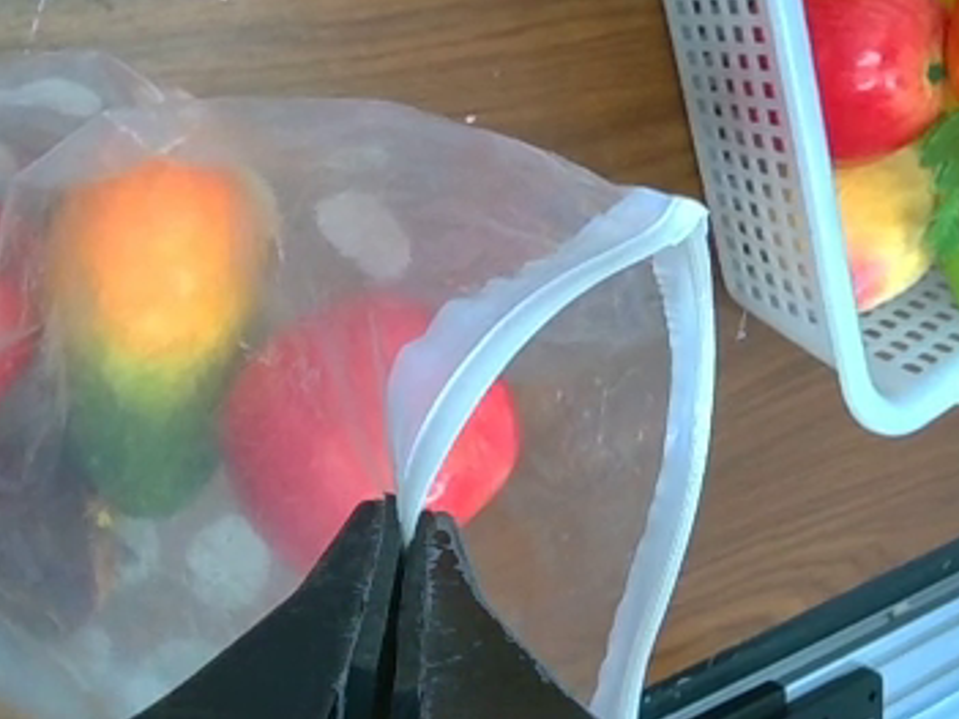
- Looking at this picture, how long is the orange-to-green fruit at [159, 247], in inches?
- 3.4in
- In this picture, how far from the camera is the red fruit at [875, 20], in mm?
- 378mm
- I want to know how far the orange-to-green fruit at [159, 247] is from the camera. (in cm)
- 25.8cm
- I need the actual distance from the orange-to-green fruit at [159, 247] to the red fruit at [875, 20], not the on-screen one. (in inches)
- 10.5in
